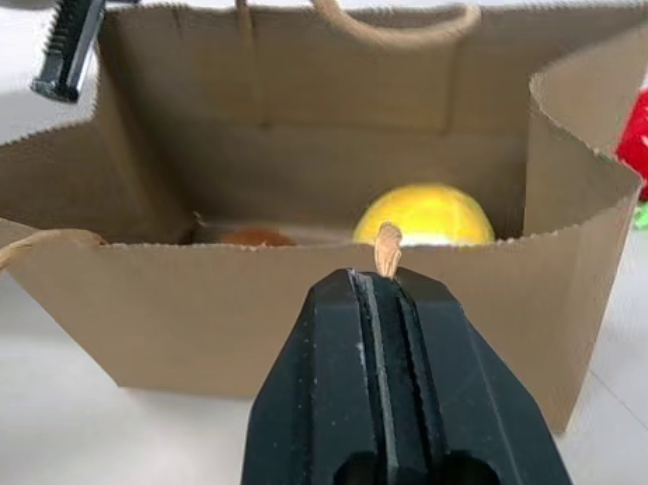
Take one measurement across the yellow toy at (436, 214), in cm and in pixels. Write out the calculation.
Physical size ~ 5.1 cm
Endpoints: (363, 216), (484, 213)
Size in the image = sqrt((484 - 363)**2 + (216 - 213)**2) = 121 px
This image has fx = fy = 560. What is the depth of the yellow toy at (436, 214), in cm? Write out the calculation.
Depth = focal length * physical size / size in the image = 560 * 5.1 / 121 = 23.6 cm
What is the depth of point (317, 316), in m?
0.07
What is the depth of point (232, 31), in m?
0.22
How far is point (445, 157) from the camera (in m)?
0.24
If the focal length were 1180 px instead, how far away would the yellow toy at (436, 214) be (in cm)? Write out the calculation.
Depth = focal length * physical size / size in the image = 1180 * 5.1 / 121 = 49.7 cm
